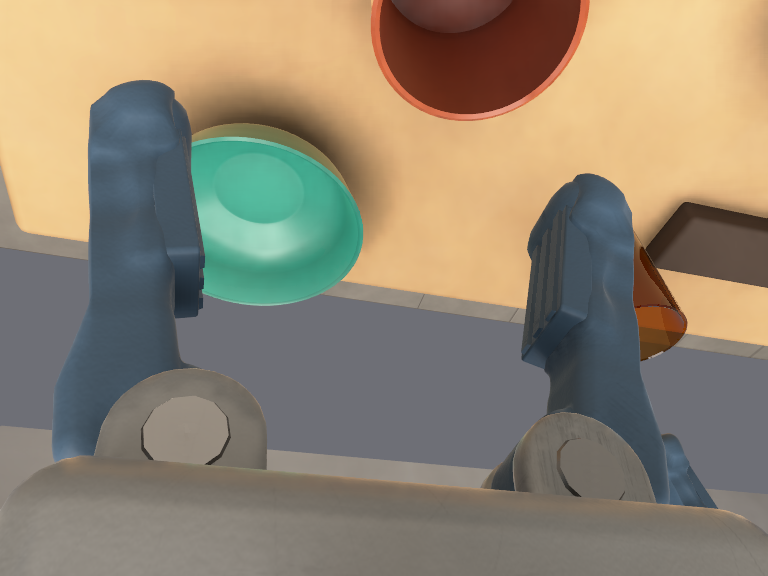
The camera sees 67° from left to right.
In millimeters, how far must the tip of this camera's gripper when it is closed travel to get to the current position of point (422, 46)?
206

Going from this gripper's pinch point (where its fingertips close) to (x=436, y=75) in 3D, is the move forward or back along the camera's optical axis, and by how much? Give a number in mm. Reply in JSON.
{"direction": "forward", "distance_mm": 164}

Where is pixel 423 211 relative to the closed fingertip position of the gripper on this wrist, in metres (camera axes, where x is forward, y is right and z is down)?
(0.298, 0.030, -0.031)

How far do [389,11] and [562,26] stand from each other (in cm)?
8.7

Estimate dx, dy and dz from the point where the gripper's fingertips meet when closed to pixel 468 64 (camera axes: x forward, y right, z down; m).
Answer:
(0.174, 0.045, -0.090)

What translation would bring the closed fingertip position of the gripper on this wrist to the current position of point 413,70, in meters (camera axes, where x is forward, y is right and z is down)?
(0.155, 0.016, -0.080)

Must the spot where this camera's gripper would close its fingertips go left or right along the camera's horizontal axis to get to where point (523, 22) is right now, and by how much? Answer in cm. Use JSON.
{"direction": "right", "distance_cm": 7.1}

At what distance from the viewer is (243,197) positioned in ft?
1.299

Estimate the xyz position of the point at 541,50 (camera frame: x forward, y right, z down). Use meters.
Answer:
(0.266, 0.072, -0.109)

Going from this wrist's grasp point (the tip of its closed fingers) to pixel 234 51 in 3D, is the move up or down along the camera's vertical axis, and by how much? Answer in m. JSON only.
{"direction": "up", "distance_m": 0.110}

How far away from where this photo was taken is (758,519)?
9.167 feet

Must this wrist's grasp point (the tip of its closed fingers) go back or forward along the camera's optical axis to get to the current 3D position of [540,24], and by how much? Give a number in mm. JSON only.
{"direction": "forward", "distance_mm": 152}

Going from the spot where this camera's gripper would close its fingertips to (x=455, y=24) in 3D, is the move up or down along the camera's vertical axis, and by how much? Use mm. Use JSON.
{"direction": "up", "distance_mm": 119}

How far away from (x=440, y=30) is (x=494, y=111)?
3.20 inches

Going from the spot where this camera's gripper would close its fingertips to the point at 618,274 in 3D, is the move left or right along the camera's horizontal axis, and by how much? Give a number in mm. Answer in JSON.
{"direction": "right", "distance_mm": 45}

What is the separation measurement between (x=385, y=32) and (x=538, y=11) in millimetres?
76

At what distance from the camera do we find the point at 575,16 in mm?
239

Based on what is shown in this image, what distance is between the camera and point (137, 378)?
0.228 ft

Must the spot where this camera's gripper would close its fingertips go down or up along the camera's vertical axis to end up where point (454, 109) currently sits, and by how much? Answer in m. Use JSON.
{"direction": "up", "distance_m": 0.058}

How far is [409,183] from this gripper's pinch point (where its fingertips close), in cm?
28.4
